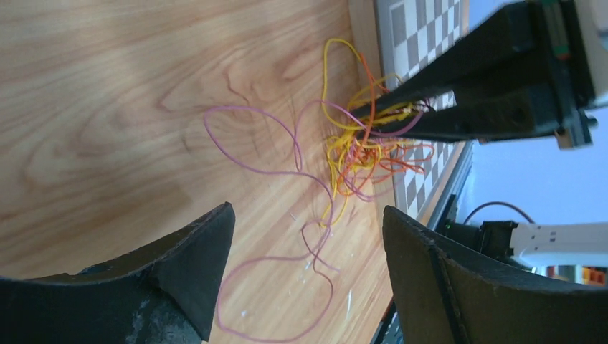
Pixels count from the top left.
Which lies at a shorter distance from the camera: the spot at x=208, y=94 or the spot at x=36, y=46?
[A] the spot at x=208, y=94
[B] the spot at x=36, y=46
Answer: B
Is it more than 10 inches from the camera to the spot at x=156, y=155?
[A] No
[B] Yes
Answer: A
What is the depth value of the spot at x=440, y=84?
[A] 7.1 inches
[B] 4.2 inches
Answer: A
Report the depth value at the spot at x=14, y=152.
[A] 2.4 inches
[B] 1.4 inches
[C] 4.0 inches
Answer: C
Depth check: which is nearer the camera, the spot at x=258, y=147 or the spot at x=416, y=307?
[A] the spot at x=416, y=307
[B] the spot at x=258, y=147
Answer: A
